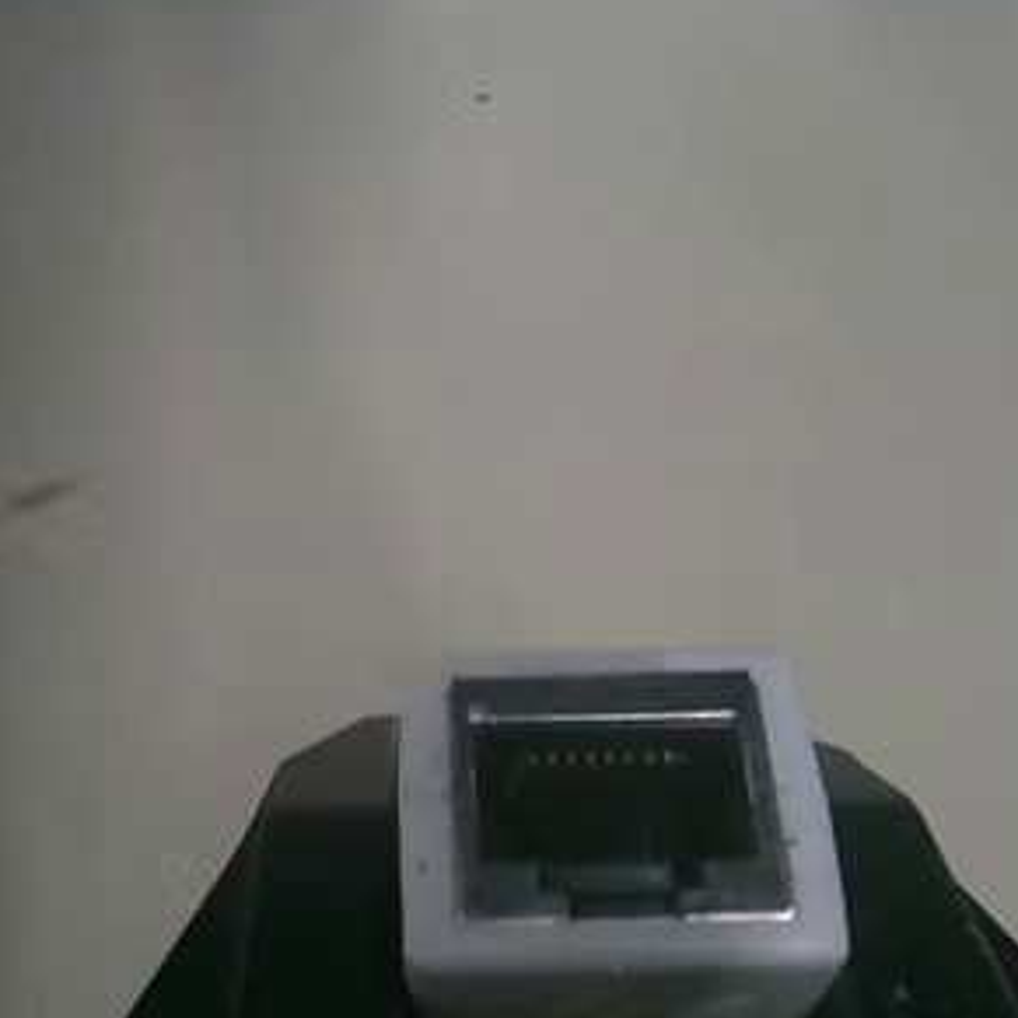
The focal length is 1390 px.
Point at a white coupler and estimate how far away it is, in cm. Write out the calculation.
Location: (620, 851)
Edge pixels: (405, 918), (842, 908)
Apparent span = sqrt((842 - 405)^2 + (918 - 908)^2) = 437 px
True span ≈ 2.1 cm
Depth = focal length * true span / apparent span = 1390 * 2.1 / 437 = 6.7 cm
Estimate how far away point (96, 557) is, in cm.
11.6
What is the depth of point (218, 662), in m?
0.11
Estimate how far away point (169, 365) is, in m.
0.13
